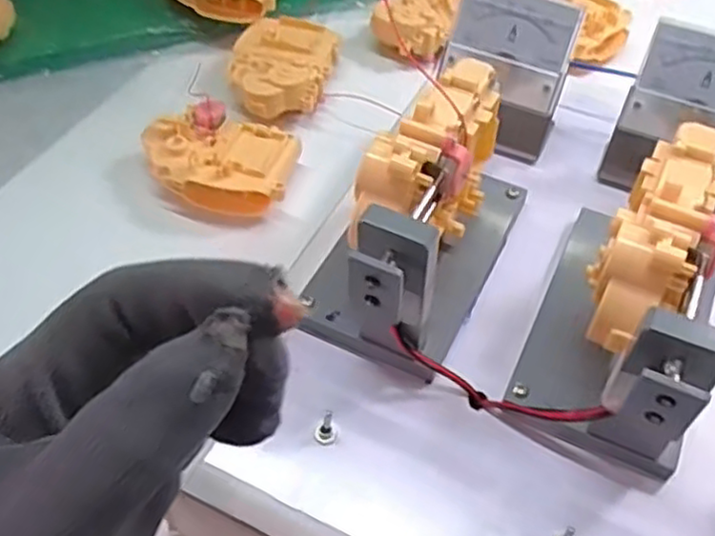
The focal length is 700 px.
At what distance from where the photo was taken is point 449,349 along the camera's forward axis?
0.986 ft

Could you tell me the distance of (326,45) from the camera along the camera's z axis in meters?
0.506

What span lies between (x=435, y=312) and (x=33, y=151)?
0.314 metres

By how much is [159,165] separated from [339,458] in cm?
24.3

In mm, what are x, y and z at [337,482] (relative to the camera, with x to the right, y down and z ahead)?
(-8, 82, 267)

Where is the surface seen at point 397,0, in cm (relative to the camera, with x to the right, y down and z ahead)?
(3.1, -20.7, 53.4)

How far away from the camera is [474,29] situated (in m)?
0.361

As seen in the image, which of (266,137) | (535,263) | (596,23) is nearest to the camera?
(535,263)

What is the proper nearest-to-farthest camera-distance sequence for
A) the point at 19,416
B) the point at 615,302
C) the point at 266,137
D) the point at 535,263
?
the point at 19,416 < the point at 615,302 < the point at 535,263 < the point at 266,137

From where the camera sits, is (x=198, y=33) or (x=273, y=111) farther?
(x=198, y=33)

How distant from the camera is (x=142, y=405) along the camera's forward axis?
0.493 ft

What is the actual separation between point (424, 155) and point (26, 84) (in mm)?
383

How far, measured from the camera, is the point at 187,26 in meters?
0.542

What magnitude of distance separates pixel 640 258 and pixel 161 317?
6.39 inches

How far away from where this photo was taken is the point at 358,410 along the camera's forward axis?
0.285 meters

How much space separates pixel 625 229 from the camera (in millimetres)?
244

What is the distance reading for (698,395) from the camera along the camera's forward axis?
202 millimetres

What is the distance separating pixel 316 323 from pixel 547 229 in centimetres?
13.0

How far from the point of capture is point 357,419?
28.3cm

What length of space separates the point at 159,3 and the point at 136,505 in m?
0.509

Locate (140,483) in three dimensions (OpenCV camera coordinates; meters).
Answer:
(-0.046, 0.046, 0.150)

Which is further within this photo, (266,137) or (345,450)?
(266,137)

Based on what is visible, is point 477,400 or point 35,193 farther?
point 35,193
